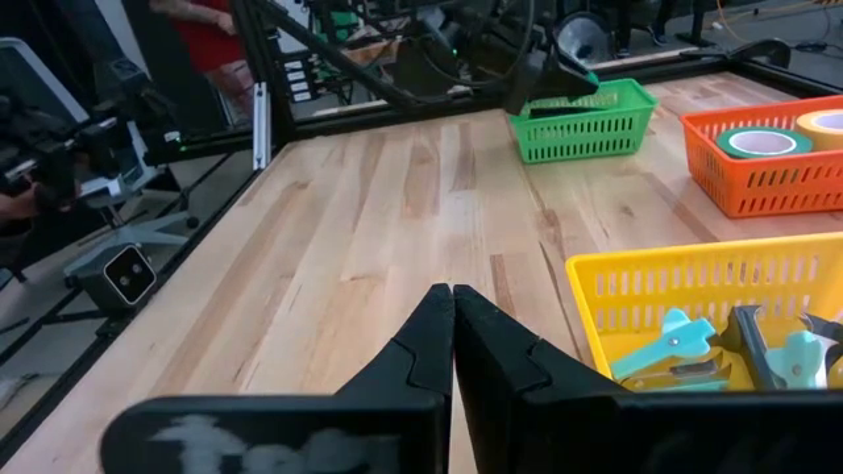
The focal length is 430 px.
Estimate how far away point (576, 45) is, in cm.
322.2
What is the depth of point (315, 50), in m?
0.69
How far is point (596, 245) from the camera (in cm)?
35.0
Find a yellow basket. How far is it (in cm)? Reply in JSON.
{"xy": [780, 274], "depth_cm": 23.7}
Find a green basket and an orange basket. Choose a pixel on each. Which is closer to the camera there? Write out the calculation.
Green basket: pixel (593, 133), depth ~ 46.3 cm
Orange basket: pixel (783, 184), depth ~ 31.6 cm
Comparison: 31.6 < 46.3
Closer to the camera: orange basket
